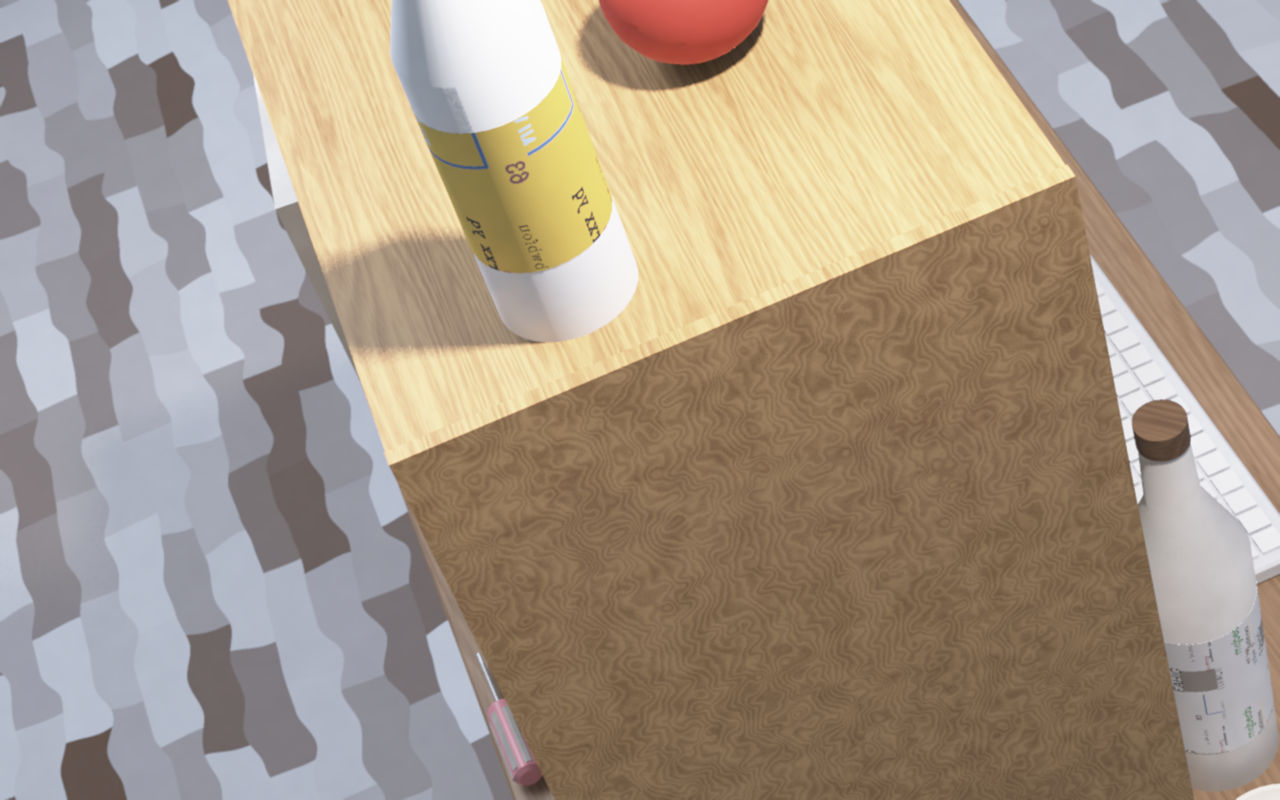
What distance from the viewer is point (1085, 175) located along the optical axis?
2.006 meters

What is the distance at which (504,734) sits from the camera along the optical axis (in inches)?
69.39

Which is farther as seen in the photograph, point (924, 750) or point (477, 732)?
point (477, 732)

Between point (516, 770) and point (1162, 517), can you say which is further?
point (516, 770)

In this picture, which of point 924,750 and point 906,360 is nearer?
point 906,360

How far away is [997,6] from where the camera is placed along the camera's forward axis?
11.840 feet

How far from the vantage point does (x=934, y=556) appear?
1.183 metres

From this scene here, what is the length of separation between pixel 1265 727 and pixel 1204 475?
0.740ft

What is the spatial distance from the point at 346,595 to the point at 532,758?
1471mm

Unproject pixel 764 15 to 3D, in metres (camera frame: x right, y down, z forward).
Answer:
(0.055, -0.170, 1.176)

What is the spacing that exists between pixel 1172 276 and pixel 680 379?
2221mm

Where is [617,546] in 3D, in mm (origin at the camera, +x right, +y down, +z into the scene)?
(-9, 62, 1117)

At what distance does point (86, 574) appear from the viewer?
3.326 m

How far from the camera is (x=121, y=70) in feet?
13.234

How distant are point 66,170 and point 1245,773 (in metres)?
2.651

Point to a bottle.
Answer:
[1204,608]

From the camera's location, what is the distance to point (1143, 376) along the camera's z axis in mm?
1834

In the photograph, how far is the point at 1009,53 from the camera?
11.608 ft
